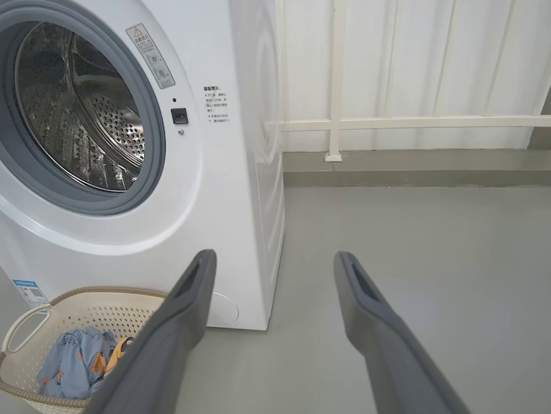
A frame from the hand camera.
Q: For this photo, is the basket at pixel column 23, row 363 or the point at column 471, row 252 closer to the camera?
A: basket at pixel column 23, row 363
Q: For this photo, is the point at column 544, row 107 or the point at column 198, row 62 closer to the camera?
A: point at column 198, row 62
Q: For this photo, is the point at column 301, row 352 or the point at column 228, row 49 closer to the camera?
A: point at column 228, row 49
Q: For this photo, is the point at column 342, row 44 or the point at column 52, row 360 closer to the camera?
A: point at column 52, row 360
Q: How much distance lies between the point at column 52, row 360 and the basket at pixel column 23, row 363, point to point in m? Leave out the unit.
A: 0.045
